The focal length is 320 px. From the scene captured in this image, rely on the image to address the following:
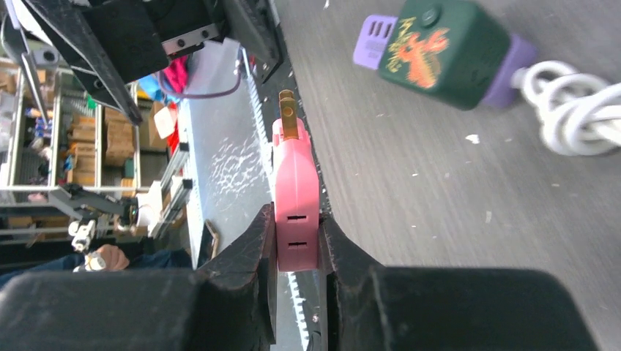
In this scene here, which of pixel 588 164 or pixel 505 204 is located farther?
pixel 505 204

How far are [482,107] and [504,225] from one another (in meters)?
0.096

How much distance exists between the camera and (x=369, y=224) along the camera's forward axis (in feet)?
1.149

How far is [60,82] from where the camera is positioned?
11.954ft

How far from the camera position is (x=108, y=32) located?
0.683 ft

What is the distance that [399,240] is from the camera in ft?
1.043

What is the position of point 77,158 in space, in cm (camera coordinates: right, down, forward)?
(-256.2, -23.7, 351.4)

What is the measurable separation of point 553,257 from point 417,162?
0.130 m

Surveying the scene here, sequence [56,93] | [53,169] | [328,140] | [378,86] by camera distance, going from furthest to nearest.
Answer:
[56,93] > [53,169] > [328,140] > [378,86]

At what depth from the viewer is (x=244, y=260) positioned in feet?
0.283

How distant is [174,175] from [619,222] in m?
0.989

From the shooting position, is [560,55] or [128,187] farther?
[128,187]

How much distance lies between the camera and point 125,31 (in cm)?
21.3

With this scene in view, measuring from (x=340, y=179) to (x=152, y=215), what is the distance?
0.856 meters

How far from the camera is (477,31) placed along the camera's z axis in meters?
0.183

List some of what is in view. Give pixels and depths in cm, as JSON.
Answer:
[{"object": "plug", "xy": [296, 191], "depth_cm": 11.6}, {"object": "socket", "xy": [447, 51], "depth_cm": 18.5}]

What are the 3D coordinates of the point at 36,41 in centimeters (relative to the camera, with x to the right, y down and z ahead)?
(-62.9, -32.2, 73.0)

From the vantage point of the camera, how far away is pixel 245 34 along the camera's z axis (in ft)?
0.708
